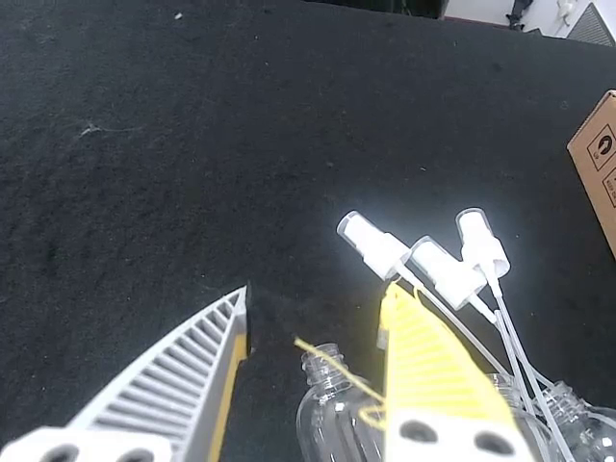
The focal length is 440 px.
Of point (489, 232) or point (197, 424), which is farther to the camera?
point (489, 232)

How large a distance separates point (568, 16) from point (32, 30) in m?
1.471

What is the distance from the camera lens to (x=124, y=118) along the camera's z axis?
1.020ft

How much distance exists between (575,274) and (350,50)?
0.249 meters

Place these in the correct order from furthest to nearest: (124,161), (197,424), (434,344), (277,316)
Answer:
1. (124,161)
2. (277,316)
3. (434,344)
4. (197,424)

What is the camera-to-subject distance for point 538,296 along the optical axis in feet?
0.856

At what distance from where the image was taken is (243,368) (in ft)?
0.727

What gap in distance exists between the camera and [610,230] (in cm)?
28.8

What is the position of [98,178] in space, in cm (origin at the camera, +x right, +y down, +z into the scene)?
(-12.6, -2.9, 28.0)

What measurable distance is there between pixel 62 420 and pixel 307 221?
165 mm

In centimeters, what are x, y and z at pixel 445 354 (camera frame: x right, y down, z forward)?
(3.4, 3.0, 10.2)

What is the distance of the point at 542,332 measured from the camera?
0.248 m

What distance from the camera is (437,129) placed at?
0.337 m

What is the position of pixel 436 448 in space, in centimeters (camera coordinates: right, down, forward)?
(2.3, 3.7, 7.3)

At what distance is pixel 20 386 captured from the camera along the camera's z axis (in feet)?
0.680

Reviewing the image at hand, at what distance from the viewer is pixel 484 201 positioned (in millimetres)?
300

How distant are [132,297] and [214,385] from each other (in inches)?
6.32

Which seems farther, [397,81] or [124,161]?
[397,81]

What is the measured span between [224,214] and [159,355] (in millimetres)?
181

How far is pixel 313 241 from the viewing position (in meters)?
0.268

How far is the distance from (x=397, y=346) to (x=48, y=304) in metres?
0.198

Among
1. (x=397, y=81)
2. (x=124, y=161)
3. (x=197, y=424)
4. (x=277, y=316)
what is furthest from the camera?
(x=397, y=81)

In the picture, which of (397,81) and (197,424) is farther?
(397,81)
